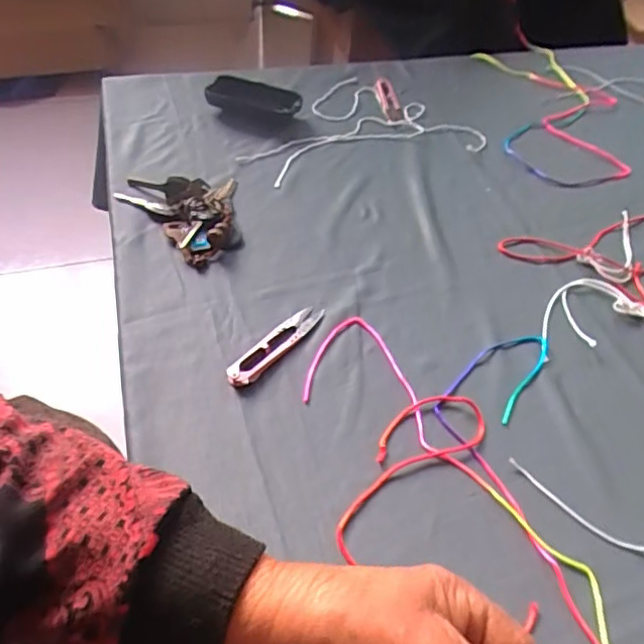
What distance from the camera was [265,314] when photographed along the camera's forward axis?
1.667 feet

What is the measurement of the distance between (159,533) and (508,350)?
1.126 ft

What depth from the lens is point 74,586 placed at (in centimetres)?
24.1

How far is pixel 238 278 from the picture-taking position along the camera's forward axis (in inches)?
21.33

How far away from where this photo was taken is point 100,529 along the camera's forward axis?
248 mm

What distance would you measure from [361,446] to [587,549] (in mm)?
163

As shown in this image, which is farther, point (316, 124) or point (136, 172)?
point (316, 124)

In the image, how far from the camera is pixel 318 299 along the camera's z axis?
524 mm

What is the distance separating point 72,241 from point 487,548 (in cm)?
123.0

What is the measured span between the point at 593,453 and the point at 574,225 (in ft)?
0.901

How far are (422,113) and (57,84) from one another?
46.32 inches

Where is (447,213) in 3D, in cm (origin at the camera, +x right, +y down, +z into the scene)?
(13.2, -11.4, 62.0)

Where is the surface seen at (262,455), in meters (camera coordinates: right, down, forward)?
(-0.042, 0.095, 0.421)

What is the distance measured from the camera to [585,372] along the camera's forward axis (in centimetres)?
48.6

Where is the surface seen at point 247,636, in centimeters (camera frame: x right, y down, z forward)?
(-2.9, 12.3, 23.0)

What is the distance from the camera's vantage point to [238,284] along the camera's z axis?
1.756 ft

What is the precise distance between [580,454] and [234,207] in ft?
1.281

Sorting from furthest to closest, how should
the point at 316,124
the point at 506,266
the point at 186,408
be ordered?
the point at 316,124, the point at 506,266, the point at 186,408

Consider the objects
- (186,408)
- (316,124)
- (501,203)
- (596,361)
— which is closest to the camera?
(186,408)

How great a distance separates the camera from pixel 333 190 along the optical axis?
24.96 inches

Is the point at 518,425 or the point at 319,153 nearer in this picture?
the point at 518,425

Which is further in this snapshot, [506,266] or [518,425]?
[506,266]

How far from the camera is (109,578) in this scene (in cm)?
23.9
